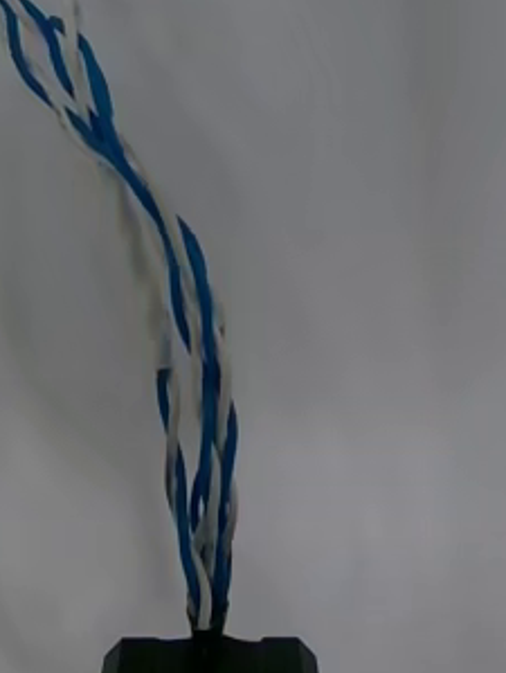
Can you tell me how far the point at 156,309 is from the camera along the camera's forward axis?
0.115m

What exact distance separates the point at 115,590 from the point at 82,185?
0.063 meters

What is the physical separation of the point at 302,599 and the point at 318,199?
62 millimetres

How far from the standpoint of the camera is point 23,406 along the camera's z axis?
0.121 meters

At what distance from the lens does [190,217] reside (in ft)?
0.359

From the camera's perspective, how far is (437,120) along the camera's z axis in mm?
105

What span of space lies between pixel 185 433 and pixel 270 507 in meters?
0.017

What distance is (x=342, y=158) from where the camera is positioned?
107mm

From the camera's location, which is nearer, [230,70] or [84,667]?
[230,70]

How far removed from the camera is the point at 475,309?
116 millimetres

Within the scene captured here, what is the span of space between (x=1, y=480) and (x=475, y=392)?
6.7 cm

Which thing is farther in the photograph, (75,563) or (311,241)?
(75,563)

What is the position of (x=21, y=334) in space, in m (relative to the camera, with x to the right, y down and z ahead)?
(-0.030, 0.000, 0.116)

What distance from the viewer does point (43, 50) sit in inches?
3.91

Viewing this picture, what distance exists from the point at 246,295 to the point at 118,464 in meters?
0.031

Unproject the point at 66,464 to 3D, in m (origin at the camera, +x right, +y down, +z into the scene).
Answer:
(-0.026, 0.018, 0.125)

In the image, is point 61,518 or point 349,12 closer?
point 349,12

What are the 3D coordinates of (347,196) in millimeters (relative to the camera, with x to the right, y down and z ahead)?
(12, -17, 109)

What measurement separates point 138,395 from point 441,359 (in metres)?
0.041

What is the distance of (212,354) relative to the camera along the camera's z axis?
11.8 centimetres

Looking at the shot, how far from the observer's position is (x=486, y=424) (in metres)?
0.124
